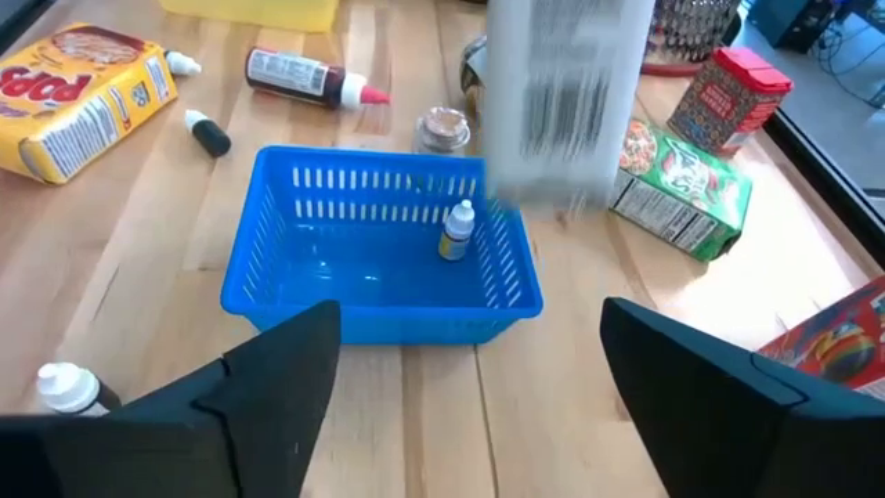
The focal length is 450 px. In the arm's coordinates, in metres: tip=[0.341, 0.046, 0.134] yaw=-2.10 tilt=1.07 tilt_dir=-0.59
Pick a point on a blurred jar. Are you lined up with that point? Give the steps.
Blurred jar: pixel (570, 96)
Where the gripper would land if lowered vertically: (431, 479)
Error right in the picture: about 0.029 m
Error up in the picture: about 0.070 m
Picture right, in the arm's axes = (cos(yaw), sin(yaw)) = (cos(-2.10), sin(-2.10)) = (-0.505, -0.863)
Picture up, in the arm's axes = (-sin(yaw), cos(yaw)) = (0.863, -0.505)
Move = error right * picture right + error up * picture up = 0.029 * (-0.505, -0.863) + 0.070 * (0.863, -0.505) = (0.046, -0.060) m
Target = tip + move = (0.341, 0.046) + (0.046, -0.060) = (0.387, -0.014) m
Distance to move = sqrt(0.046^2 + (-0.060)^2) = 0.076 m
Lined up (within 0.02 m)? 0.076 >= 0.02, so no
